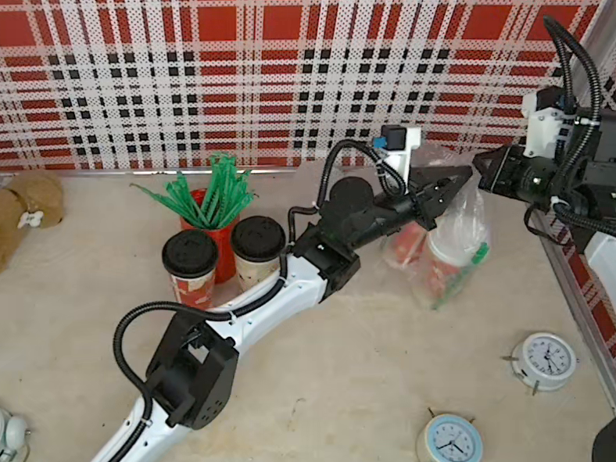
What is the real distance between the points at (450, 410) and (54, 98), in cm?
90.7
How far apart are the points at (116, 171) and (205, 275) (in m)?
0.50
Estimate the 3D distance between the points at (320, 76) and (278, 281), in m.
0.53
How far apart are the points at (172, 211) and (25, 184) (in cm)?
31.3
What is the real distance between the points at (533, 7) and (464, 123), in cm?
26.8
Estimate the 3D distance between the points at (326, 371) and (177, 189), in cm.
38.7
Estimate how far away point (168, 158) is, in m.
1.27
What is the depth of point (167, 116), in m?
1.17
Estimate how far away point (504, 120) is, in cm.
117.1
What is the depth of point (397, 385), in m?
0.93
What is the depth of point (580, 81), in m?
1.05
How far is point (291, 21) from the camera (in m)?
1.01
